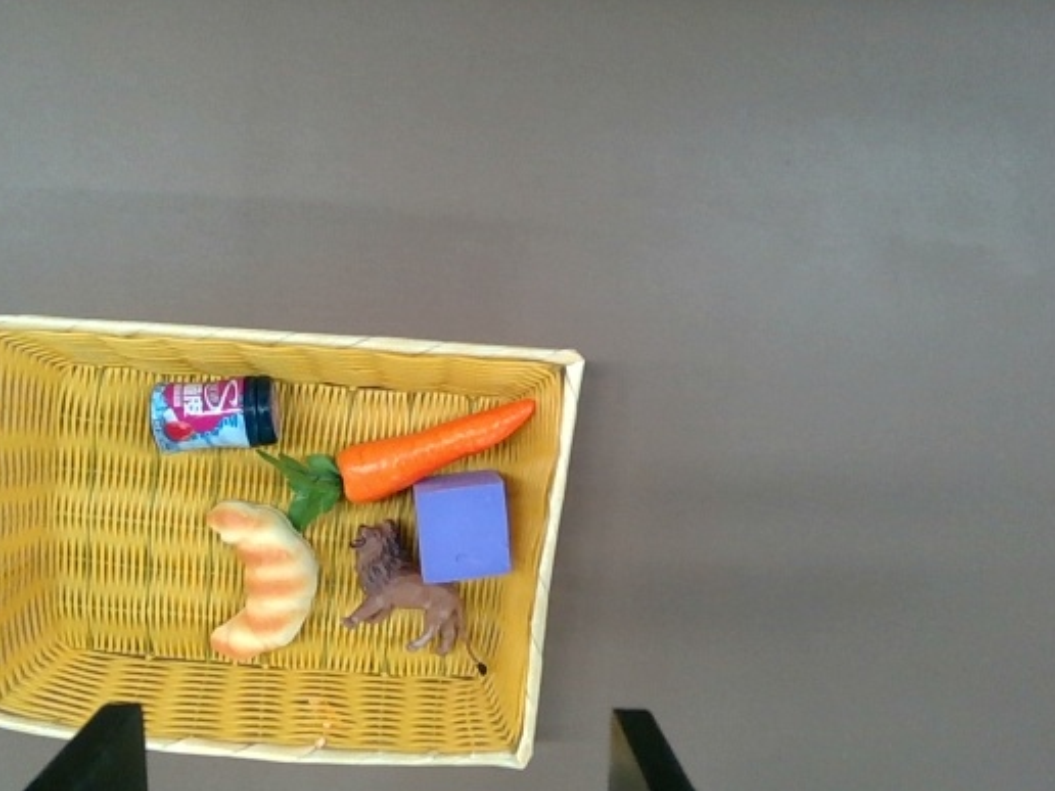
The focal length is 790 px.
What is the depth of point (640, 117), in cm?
53.9
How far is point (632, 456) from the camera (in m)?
0.576
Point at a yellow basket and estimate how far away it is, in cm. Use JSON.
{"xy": [27, 538], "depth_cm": 55.3}
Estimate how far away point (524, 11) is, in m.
0.526
